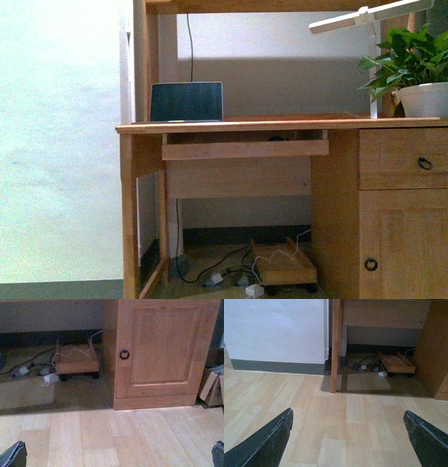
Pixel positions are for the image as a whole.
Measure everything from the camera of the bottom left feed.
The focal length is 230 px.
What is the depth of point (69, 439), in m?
0.919
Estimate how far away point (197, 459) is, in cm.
82.0
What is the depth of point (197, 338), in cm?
96.0
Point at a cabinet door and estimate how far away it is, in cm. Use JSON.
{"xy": [162, 344], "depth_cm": 96.3}
